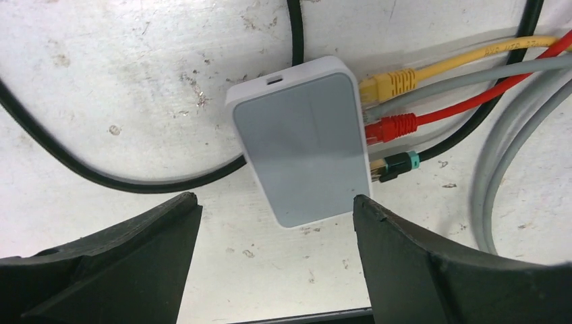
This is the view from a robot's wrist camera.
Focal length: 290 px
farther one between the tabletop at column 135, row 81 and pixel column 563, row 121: Pixel column 563, row 121.
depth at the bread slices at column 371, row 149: Bread slices not visible.
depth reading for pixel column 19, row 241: 235 millimeters.
